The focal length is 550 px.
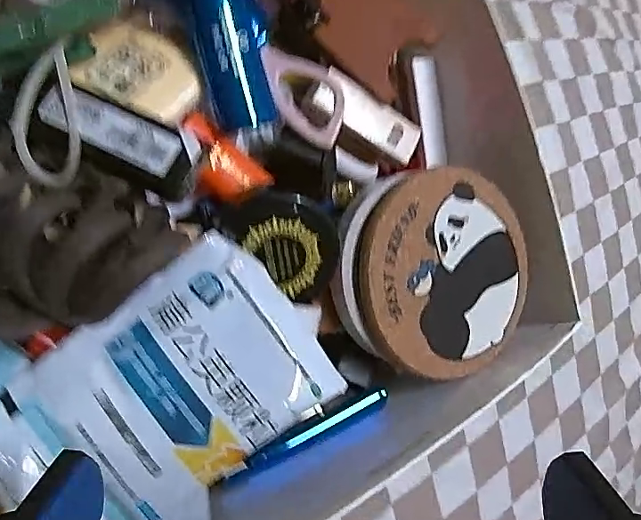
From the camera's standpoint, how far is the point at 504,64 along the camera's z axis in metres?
0.247

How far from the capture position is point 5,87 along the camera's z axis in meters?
0.155

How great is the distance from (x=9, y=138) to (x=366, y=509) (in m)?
0.283

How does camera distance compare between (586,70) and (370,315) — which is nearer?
(370,315)

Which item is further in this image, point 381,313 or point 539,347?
point 539,347

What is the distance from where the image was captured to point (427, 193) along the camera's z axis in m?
0.233

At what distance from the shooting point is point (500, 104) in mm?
256

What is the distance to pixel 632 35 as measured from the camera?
558 millimetres

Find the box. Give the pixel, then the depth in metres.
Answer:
(527,156), 0.254 metres

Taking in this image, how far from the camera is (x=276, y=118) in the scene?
0.648 feet

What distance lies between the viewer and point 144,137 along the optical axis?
16.5 centimetres

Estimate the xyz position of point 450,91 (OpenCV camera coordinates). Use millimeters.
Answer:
(68, -90, 275)

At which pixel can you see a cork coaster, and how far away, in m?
[442, 275], 0.237 m

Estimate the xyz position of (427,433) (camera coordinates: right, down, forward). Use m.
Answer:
(0.043, 0.068, 0.207)

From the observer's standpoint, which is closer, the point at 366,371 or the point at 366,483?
the point at 366,483

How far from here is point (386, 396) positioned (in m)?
0.249

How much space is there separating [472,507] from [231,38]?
0.347 meters

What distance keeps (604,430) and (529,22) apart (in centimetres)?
39.0

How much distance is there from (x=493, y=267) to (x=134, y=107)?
173 millimetres
